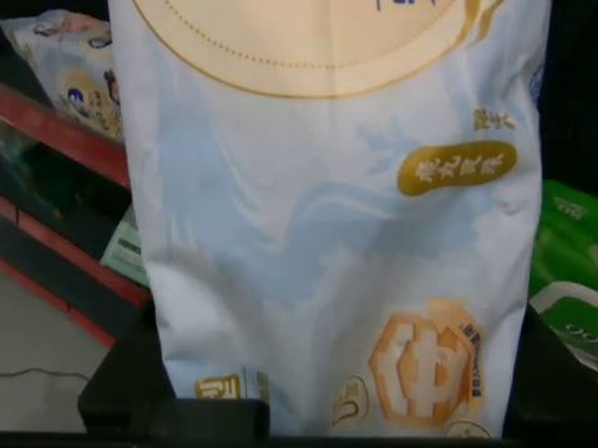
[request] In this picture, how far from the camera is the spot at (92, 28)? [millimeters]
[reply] About 400 mm
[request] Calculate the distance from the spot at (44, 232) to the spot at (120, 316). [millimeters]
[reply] About 365 mm
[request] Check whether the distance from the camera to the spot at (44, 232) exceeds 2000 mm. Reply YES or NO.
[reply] NO
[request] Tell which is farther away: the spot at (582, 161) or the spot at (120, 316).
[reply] The spot at (120, 316)
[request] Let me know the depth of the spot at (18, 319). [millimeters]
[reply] About 1255 mm
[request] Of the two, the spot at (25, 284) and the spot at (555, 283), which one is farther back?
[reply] The spot at (25, 284)
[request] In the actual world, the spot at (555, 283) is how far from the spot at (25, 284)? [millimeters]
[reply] About 1447 mm
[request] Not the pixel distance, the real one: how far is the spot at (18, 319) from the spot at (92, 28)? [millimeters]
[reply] About 1199 mm
